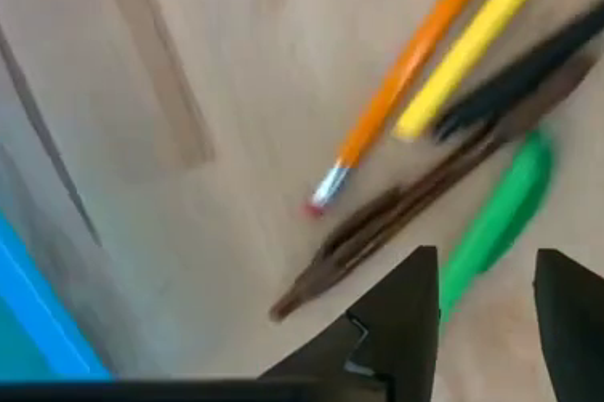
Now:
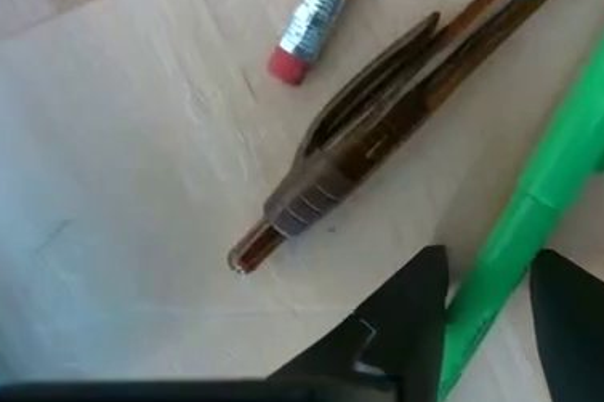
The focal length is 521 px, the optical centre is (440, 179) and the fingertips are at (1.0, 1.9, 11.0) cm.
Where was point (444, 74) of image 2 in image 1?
[398, 218]
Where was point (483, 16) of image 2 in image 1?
[424, 188]
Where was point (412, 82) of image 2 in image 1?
[382, 222]
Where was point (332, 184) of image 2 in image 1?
[335, 274]
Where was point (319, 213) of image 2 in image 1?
[325, 289]
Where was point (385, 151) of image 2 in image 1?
[364, 256]
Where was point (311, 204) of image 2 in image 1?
[322, 284]
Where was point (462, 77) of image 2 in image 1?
[408, 220]
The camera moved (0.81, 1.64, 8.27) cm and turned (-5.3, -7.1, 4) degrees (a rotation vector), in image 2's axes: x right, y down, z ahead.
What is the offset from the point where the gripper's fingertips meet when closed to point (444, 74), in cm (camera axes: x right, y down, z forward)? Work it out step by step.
In image 1: (398, 218)
Lens distortion: small
Without the rotation = (398, 218) rotated by (5.3, 7.1, -4) degrees = (464, 170)
Parallax in y = 170 - 74 = 96 px
Pixels from centre = 170 - 179 = -9 px
Depth = (focal length · move down - pixels from centre · move ahead) / parallax = (521 · 1.64 - (-9) · 8.27) / 96 = (854.44 - (-74.43)) / 96 = 928.87 / 96 = 9.7 cm
Right of the camera = (x - centre x) · depth / focal length = (444 - 440) · 9.7 / 521 = 0.1 cm
Down from the camera = (y - centre y) · depth / focal length = (74 - 179) · 9.7 / 521 = -2.0 cm
Offset = (right, down, depth) - fingertips = (0.1, -2.0, 9.7) - (1.0, 1.9, 11.0) = (-0.9, -3.9, -1.3) cm
Between the fingers? no
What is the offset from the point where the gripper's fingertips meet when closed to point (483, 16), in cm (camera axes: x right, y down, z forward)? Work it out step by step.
In image 1: (424, 188)
Lens distortion: small
Without the rotation = (424, 188) rotated by (5.3, 7.1, -4) degrees = (488, 138)
Parallax in y = 138 - 16 = 122 px
Pixels from centre = 138 - 179 = -41 px
Depth = (focal length · move down - pixels from centre · move ahead) / parallax = (521 · 1.64 - (-41) · 8.27) / 122 = (854.44 - (-339.07)) / 122 = 1193.51 / 122 = 9.8 cm
Right of the camera = (x - centre x) · depth / focal length = (483 - 440) · 9.8 / 521 = 0.8 cm
Down from the camera = (y - centre y) · depth / focal length = (16 - 179) · 9.8 / 521 = -3.1 cm
Offset = (right, down, depth) - fingertips = (0.8, -3.1, 9.8) - (1.0, 1.9, 11.0) = (-0.2, -5.0, -1.2) cm
Between the fingers? no
